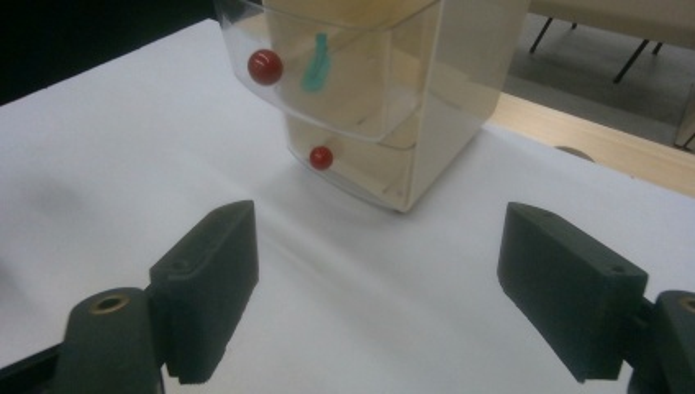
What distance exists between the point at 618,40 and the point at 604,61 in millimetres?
272

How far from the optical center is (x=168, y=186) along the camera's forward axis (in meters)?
0.326

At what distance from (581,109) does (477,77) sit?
1.510 metres

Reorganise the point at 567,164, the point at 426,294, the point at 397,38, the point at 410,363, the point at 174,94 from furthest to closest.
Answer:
the point at 174,94
the point at 567,164
the point at 426,294
the point at 410,363
the point at 397,38

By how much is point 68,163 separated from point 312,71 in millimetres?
313

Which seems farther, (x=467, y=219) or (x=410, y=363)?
(x=467, y=219)

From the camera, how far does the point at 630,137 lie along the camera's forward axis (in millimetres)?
381

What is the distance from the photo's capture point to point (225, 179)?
331mm

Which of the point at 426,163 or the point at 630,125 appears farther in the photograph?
the point at 630,125

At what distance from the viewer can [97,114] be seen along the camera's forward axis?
1.313 feet

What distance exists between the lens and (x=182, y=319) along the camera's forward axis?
0.217 ft

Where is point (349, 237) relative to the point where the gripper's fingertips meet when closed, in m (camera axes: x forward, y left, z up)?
(0.175, 0.006, -0.026)

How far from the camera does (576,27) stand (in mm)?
1944

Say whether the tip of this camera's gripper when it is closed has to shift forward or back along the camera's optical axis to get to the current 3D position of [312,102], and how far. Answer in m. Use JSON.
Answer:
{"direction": "forward", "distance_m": 0.076}

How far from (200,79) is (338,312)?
350 millimetres

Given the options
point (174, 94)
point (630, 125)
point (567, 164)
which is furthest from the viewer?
point (630, 125)

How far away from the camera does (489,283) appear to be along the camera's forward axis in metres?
0.259

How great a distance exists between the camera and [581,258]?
0.232 feet

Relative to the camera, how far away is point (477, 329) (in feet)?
0.780

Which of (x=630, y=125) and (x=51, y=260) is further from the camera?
(x=630, y=125)

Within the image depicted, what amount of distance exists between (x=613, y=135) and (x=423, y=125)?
0.292 m

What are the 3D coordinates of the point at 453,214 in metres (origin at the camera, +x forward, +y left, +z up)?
(0.301, -0.090, -0.015)

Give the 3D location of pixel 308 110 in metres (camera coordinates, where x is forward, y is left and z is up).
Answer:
(0.195, 0.021, 0.047)

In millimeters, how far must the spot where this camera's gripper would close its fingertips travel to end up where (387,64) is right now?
76

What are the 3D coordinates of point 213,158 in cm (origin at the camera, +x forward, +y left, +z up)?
(35.0, 13.1, 3.8)

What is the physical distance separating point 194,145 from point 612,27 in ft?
4.971

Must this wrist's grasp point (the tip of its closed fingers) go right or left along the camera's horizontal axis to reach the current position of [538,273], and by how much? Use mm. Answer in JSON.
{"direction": "right", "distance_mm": 36}
